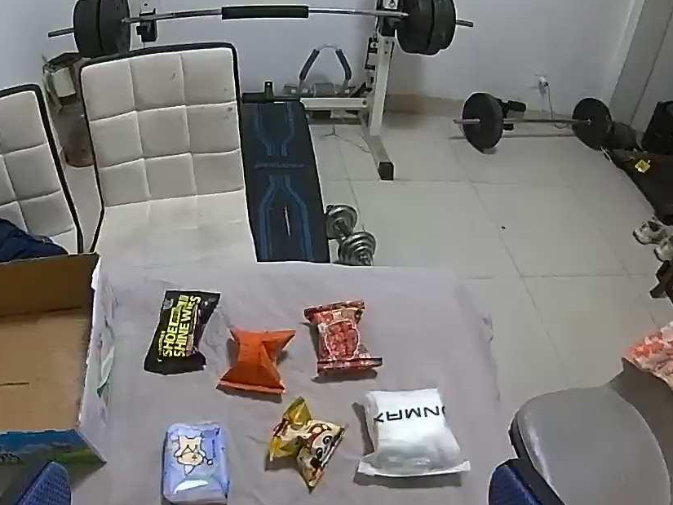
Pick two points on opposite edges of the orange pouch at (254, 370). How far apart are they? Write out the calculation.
Physical size ≈ 8.1 cm
Edge pixels: (250, 393), (262, 331)
Size in the image = √((262 - 250)² + (393 - 331)²) = 63 px
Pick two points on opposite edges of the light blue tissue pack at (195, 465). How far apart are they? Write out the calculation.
Physical size ≈ 7.8 cm
Edge pixels: (161, 465), (228, 465)
Size in the image = 228 - 161 = 67 px
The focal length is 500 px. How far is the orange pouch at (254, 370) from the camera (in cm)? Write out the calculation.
Depth = focal length · physical size / size in the image = 500 · 8.1 / 63 = 64.3 cm
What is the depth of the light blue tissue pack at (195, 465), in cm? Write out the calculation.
Depth = focal length · physical size / size in the image = 500 · 7.8 / 67 = 58.2 cm
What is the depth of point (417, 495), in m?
0.55
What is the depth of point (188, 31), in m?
1.94
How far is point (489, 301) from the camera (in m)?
1.69
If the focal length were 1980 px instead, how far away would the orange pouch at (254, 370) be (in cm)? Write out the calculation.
Depth = focal length · physical size / size in the image = 1980 · 8.1 / 63 = 254.6 cm
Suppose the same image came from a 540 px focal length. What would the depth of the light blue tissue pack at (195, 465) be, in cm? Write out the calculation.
Depth = focal length · physical size / size in the image = 540 · 7.8 / 67 = 62.9 cm
